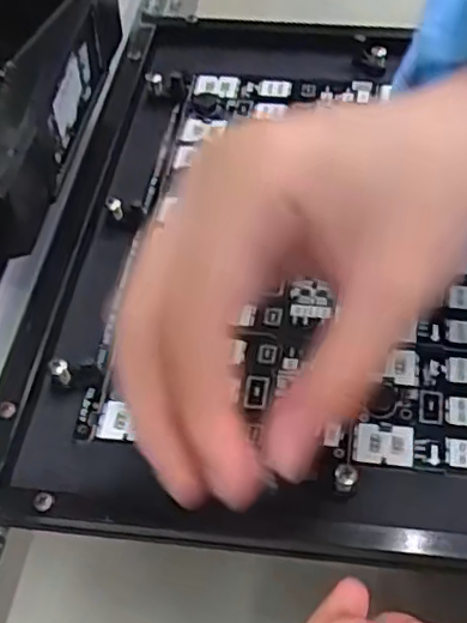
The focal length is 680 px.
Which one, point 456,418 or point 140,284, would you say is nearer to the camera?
point 140,284

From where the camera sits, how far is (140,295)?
16.1cm

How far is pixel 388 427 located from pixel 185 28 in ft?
0.883

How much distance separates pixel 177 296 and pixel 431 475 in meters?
0.133

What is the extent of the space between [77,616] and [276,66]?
1.001ft

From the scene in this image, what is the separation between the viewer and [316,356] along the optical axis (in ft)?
0.536

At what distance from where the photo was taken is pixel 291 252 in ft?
0.513

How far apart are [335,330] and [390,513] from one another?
0.094 m

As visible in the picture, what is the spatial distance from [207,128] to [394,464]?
208mm

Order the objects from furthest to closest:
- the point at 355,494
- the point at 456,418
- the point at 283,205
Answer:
the point at 456,418, the point at 355,494, the point at 283,205

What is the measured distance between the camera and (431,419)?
25.3 centimetres

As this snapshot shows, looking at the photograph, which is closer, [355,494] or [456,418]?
[355,494]

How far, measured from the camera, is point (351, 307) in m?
0.161

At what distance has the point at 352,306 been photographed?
16.1cm

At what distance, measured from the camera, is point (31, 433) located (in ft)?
0.890

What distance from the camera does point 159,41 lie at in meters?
0.414

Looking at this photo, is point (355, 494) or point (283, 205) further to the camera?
point (355, 494)

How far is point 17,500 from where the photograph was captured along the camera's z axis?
0.239 m

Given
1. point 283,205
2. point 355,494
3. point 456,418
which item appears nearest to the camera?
point 283,205

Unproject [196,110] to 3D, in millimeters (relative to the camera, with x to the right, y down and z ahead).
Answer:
(-17, -100, 372)

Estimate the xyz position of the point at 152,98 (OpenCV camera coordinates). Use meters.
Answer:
(-0.040, -0.108, 0.381)

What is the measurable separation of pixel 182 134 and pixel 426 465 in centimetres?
21.6

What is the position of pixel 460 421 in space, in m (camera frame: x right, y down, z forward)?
(0.088, 0.043, 0.252)
